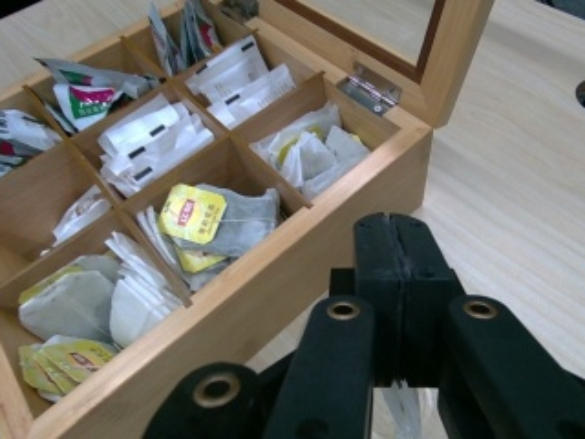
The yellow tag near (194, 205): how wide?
0.030 m
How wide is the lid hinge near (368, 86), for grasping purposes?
0.018 m
